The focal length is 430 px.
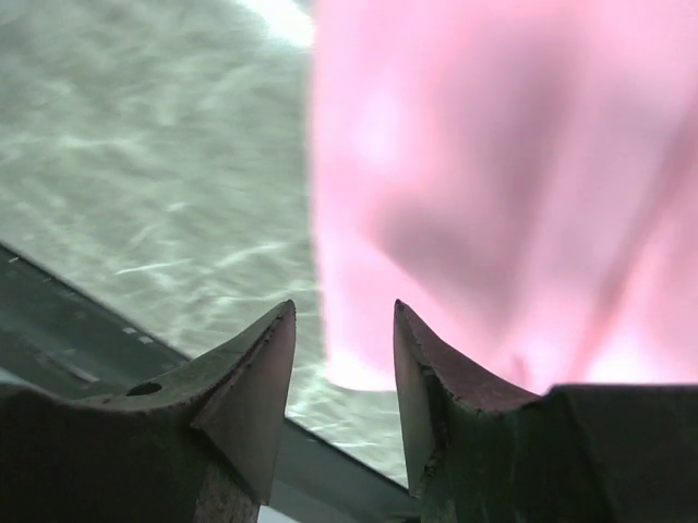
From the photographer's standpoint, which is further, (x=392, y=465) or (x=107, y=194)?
(x=392, y=465)

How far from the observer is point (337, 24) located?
145 millimetres

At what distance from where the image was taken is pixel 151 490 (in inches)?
2.18

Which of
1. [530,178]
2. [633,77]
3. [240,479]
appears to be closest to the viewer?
[240,479]

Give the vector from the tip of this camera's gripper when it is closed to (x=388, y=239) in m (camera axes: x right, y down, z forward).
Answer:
(0.019, -0.027, 0.043)

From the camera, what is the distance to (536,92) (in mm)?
147

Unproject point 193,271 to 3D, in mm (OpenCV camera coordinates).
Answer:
(-86, 7, 225)

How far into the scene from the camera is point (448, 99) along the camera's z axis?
15.3 centimetres

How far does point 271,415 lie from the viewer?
0.11 m

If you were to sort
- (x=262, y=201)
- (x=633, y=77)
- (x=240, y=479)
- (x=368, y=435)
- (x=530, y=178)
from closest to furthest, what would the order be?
(x=240, y=479) < (x=633, y=77) < (x=530, y=178) < (x=262, y=201) < (x=368, y=435)

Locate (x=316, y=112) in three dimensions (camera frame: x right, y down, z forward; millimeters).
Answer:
(-16, -56, 164)

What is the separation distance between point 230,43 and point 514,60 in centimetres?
10.0

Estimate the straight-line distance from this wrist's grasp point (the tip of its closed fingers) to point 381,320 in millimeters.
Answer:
76

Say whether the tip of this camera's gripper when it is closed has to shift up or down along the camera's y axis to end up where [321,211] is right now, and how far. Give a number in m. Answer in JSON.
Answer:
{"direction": "up", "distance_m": 0.039}

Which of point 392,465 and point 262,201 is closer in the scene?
point 262,201

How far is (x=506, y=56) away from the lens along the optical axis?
0.14m

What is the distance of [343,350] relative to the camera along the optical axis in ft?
0.79

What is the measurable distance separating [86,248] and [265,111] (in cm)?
13.6

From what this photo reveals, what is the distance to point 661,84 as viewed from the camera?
138 millimetres

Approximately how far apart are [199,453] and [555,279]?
0.560ft

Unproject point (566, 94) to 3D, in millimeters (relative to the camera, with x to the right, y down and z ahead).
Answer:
(72, -57, 146)

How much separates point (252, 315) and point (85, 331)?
118 millimetres

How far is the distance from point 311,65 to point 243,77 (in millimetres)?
27

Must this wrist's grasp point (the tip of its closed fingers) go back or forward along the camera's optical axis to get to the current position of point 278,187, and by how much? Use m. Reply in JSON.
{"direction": "forward", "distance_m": 0.037}

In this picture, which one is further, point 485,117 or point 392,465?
point 392,465

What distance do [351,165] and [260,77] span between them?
0.05 m

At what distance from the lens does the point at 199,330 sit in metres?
0.25
